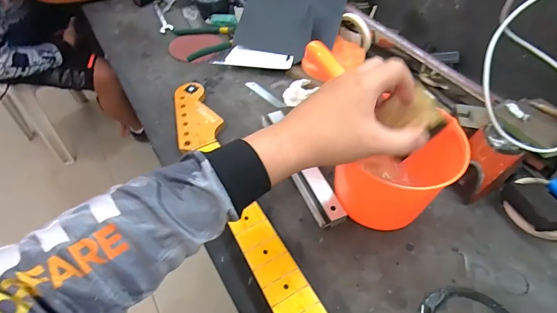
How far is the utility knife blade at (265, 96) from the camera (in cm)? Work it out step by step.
Edges: (248, 82), (282, 107)
Real size ≈ 8.5 cm
Size in the image = sqrt((282 - 248)^2 + (107 - 82)^2) = 42 px
Focal length ≈ 320 px
Depth = focal length * real size / size in the image = 320 * 8.5 / 42 = 64.8 cm
